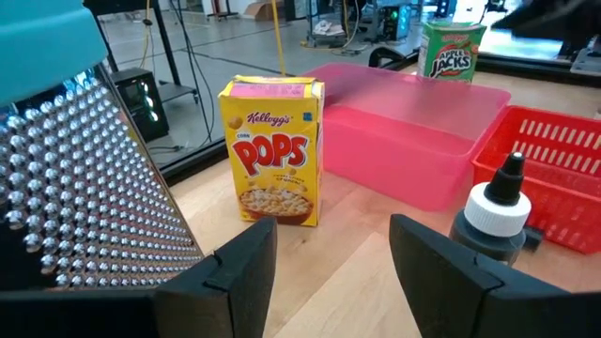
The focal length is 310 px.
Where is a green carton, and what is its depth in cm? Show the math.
Position in the image: (452, 38)
Edges: (421, 45), (476, 53)
Span in the image = sqrt((476 - 421)^2 + (53 - 45)^2) = 56 px
True span: about 7.2 cm
Distance from the camera = focal length * true span / span in the image = 310 * 7.2 / 56 = 39.9 cm
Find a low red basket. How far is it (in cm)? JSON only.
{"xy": [556, 139], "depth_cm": 31.9}
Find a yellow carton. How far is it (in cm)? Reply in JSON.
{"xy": [272, 106], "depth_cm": 22.1}
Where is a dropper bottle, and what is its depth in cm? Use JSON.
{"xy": [486, 229], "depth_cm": 15.4}
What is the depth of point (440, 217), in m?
0.285
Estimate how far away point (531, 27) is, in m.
0.400
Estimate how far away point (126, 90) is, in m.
2.123
